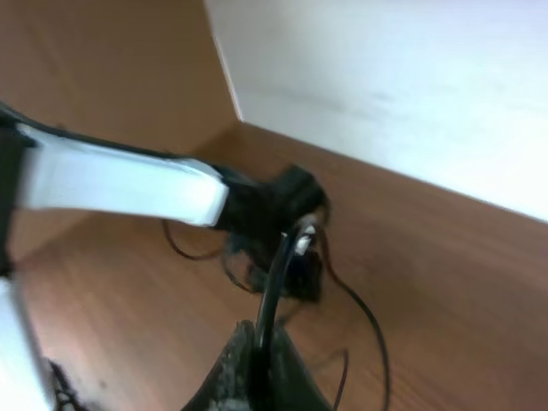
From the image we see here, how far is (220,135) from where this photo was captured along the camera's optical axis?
1116 mm

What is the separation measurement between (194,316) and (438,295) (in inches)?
15.70

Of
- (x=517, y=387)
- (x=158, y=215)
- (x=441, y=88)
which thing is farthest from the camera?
(x=441, y=88)

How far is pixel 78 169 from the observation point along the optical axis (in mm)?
284

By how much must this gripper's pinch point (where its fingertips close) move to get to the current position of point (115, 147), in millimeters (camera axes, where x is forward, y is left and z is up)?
(220, 134, 84)

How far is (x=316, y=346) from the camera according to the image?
55.2 cm

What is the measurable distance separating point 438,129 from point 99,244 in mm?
752

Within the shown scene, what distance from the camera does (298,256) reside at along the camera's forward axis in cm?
51.3

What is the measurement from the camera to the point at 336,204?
785 millimetres

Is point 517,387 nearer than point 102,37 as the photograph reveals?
Yes

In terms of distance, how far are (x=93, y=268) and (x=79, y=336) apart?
16.3cm

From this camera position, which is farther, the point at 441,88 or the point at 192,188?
the point at 441,88

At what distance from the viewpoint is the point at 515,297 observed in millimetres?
555

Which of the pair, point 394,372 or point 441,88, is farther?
point 441,88

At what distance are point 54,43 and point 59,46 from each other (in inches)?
0.44

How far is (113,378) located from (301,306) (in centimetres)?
31.8

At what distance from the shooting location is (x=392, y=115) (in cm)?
75.4

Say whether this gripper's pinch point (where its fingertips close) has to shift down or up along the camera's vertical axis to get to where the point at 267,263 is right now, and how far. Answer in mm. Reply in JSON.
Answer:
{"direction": "down", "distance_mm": 38}

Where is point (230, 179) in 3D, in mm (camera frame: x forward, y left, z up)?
(382, 46, 26)

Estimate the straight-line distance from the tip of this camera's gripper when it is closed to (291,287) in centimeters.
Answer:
42.2

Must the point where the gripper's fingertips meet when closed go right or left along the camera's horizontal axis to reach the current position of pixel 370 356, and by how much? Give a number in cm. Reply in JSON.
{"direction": "right", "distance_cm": 13.9}

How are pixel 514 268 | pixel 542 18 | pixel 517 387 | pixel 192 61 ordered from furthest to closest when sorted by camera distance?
pixel 192 61, pixel 514 268, pixel 542 18, pixel 517 387

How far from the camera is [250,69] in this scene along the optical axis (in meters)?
0.992

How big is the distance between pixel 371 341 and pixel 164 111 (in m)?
0.783

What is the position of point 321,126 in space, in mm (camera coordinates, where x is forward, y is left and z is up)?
(919, -117, 196)

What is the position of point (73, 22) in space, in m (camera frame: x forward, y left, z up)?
(0.779, 0.432, 0.395)

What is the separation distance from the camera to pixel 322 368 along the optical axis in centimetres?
52.6
